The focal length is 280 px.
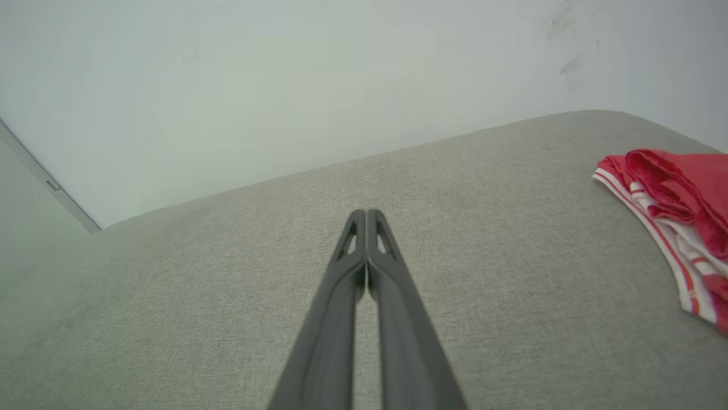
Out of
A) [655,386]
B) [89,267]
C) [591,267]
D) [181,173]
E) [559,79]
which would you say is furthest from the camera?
[181,173]

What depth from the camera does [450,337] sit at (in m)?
0.19

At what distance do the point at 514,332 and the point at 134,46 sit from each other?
2.799 feet

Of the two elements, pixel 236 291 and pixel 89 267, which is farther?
pixel 89 267

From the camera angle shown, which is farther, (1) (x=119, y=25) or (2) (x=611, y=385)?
(1) (x=119, y=25)

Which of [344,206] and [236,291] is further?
[344,206]

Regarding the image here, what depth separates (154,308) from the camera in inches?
11.52

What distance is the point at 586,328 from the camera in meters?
0.17

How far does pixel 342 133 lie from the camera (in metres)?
0.66

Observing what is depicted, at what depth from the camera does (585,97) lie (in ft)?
1.87

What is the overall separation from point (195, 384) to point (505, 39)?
0.69 meters

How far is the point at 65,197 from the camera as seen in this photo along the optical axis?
851 mm

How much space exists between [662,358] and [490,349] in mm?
94

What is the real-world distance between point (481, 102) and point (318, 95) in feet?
1.17

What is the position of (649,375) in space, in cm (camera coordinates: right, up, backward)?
(15.9, -9.6, -14.3)

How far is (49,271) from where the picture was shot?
1.613ft

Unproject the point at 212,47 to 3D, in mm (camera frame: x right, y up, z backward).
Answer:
(-319, 332, -587)

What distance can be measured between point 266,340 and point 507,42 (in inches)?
25.20

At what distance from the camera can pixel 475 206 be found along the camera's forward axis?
0.28 meters

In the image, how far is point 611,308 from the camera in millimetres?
174

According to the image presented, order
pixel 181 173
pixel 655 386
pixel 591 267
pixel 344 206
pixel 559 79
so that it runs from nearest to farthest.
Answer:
pixel 655 386 → pixel 591 267 → pixel 344 206 → pixel 559 79 → pixel 181 173

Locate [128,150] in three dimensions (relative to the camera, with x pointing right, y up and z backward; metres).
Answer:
(-0.631, 0.141, -0.734)

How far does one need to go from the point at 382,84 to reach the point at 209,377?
57.0cm
